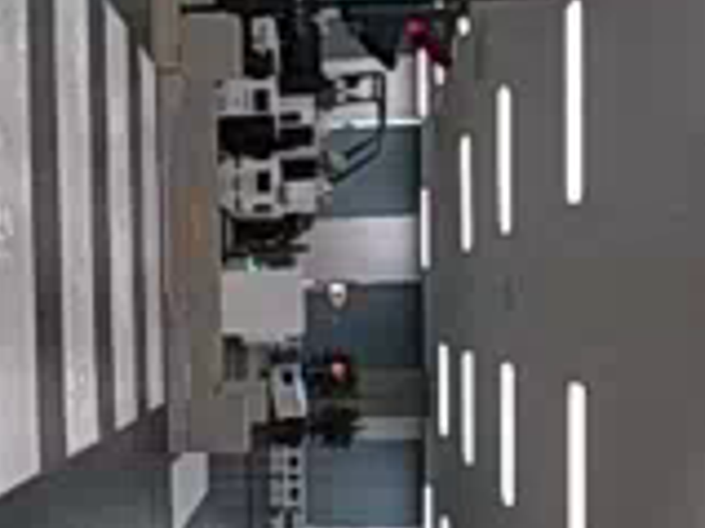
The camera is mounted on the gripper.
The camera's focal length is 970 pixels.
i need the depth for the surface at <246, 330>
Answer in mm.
8914 millimeters
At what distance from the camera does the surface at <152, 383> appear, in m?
5.972 meters
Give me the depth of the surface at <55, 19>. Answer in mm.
3966 millimeters
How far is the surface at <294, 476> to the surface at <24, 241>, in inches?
449.9 inches
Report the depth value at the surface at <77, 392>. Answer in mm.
4126 millimeters
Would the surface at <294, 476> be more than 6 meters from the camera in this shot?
Yes
